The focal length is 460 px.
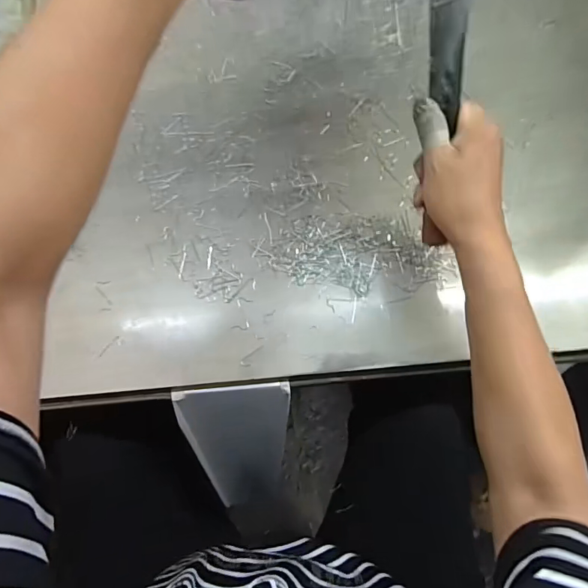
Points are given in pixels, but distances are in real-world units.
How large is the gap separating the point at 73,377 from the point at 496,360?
36.0 cm

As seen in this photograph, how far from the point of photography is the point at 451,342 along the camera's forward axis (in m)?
0.447

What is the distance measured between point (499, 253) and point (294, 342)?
7.96 inches

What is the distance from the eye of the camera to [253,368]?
0.446m

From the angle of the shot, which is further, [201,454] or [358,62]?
[358,62]

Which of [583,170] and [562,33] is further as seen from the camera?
[562,33]

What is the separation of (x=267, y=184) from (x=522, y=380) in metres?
0.327

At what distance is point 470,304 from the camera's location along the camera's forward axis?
1.227ft

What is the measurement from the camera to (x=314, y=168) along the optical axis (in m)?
0.520

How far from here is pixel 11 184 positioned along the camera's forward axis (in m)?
0.206

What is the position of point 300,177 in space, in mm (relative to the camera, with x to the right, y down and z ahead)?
(6, -125, 517)

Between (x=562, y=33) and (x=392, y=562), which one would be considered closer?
(x=392, y=562)

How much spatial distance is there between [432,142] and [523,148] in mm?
221

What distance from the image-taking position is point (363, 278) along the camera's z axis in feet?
1.557

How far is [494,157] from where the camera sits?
1.165ft

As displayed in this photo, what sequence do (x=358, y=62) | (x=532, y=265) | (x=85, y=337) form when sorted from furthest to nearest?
(x=358, y=62) → (x=532, y=265) → (x=85, y=337)

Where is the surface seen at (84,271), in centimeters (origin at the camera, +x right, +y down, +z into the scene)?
(-22.3, -2.2, 48.6)

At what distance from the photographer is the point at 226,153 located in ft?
1.767

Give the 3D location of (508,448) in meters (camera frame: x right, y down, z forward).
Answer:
(0.168, 0.122, 0.348)

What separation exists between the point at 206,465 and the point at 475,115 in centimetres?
41.5

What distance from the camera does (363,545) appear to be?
45.8 cm

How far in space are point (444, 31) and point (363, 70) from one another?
0.705 feet

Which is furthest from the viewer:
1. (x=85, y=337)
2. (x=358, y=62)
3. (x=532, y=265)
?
(x=358, y=62)
